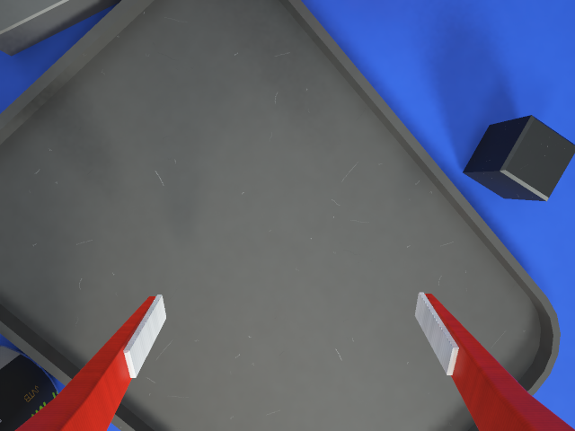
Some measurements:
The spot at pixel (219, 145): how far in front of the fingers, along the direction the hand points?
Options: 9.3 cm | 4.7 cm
4.7 cm
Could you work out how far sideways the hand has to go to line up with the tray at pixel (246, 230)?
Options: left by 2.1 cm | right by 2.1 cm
left by 2.1 cm
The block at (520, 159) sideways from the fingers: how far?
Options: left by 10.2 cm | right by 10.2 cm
right by 10.2 cm
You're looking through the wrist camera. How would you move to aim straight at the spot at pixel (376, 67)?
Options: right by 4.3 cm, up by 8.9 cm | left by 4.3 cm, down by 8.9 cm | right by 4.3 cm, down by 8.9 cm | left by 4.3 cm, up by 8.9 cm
right by 4.3 cm, up by 8.9 cm
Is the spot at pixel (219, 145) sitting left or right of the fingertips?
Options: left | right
left
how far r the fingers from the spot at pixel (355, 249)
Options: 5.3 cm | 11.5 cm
5.3 cm
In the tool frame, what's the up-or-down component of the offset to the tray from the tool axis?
up by 1.5 cm
